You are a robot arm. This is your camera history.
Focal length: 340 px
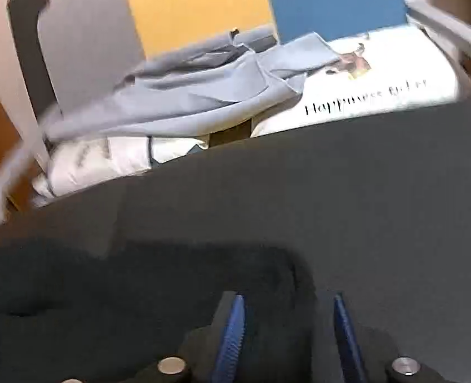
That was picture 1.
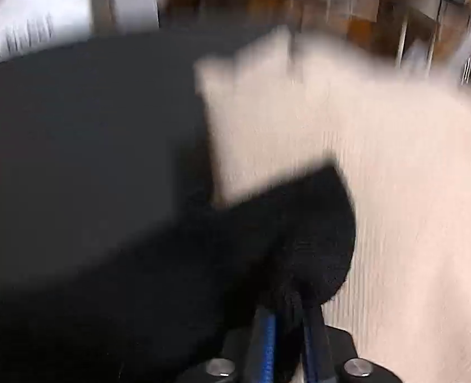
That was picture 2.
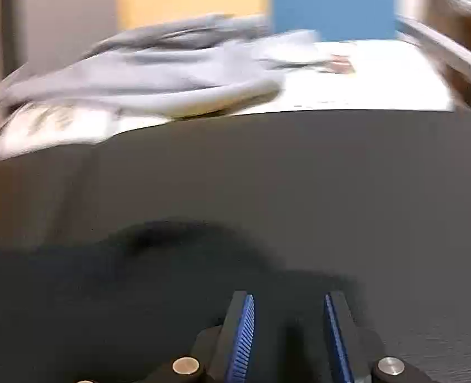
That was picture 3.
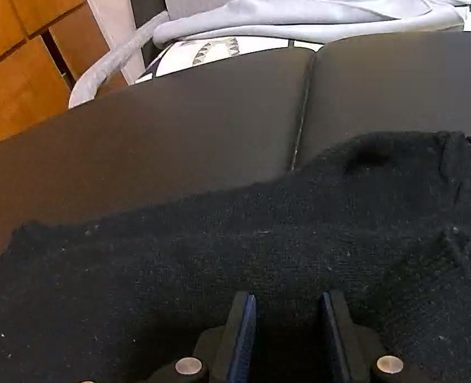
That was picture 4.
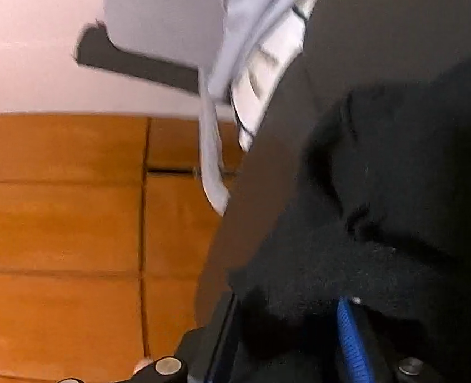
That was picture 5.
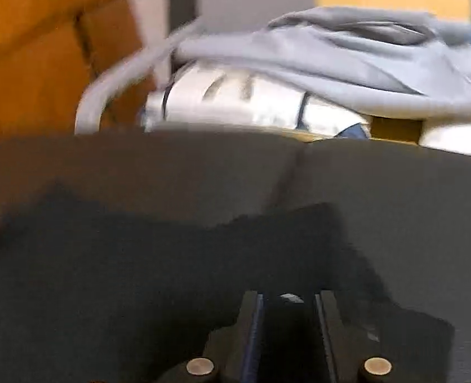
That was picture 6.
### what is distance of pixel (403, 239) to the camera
Approx. 19.2 cm.

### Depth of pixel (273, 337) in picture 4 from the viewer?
Approx. 12.6 cm.

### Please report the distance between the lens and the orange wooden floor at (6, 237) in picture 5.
Approx. 109.2 cm.

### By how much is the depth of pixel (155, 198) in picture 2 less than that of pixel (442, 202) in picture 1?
6.5 cm.

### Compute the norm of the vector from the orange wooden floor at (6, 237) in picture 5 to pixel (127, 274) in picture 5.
Approx. 51.4 cm.

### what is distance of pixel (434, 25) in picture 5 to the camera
Approx. 12.1 cm.

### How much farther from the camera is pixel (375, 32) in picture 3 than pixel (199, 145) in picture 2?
53.0 cm.

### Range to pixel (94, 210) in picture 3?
Approx. 28.1 cm.

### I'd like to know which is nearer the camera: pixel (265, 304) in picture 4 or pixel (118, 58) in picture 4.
Pixel (265, 304) in picture 4.

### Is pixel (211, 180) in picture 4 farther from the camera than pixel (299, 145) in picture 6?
Nope.

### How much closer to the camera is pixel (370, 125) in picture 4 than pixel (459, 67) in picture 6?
24.2 cm.

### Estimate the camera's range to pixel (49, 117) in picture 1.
Approx. 96.1 cm.

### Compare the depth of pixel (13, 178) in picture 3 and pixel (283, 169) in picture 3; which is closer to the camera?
Pixel (283, 169) in picture 3.

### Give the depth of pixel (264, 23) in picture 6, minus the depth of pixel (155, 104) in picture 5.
-80.9 cm.

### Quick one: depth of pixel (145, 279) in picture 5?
Approx. 116.2 cm.

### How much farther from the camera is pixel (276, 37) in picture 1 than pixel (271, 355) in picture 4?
70.5 cm.

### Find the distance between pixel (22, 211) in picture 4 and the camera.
Approx. 32.1 cm.

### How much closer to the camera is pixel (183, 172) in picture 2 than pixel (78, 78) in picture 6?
88.7 cm.

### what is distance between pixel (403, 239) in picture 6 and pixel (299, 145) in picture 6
Approx. 12.7 cm.

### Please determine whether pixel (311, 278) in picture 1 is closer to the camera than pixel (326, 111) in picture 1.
Yep.

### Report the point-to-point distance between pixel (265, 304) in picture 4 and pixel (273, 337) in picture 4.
Approx. 1.4 cm.

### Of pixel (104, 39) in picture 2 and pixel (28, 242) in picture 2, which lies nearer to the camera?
Pixel (28, 242) in picture 2.

